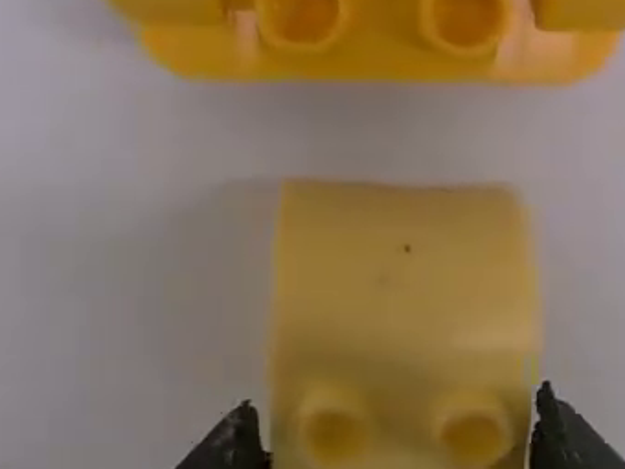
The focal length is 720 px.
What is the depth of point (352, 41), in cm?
7.3
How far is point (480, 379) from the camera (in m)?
0.08
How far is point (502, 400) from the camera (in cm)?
8.2
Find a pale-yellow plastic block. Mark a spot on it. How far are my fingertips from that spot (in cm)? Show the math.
Where the fingertips would meet: at (388, 446), depth ≈ 9.5 cm
Pale-yellow plastic block: at (409, 315), depth ≈ 8.1 cm
Ahead = object depth - fingertip depth = 8.1 - 9.5 = -1.4 cm
Right of the fingertips ≈ 0.2 cm
Down from the fingertips ≈ -2.0 cm
Total distance = sqrt(ahead^2 + right^2 + down^2) = sqrt((-1.4)^2 + 0.2^2 + (-2.0)^2) = 2.4 cm
